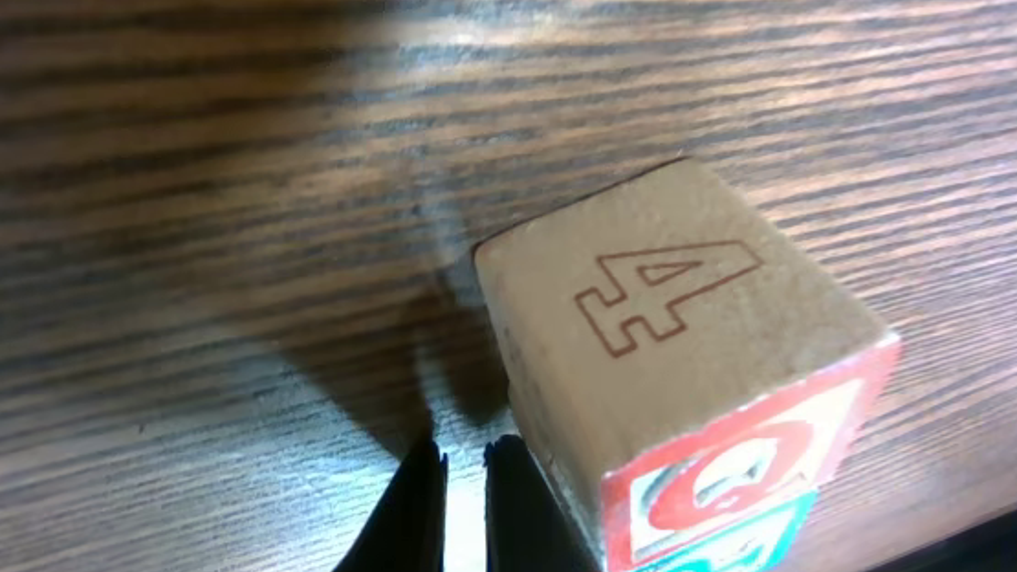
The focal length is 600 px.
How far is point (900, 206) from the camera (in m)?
0.092
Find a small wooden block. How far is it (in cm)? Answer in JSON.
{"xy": [700, 358], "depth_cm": 5.3}
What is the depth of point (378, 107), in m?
0.054
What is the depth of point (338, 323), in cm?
7.0
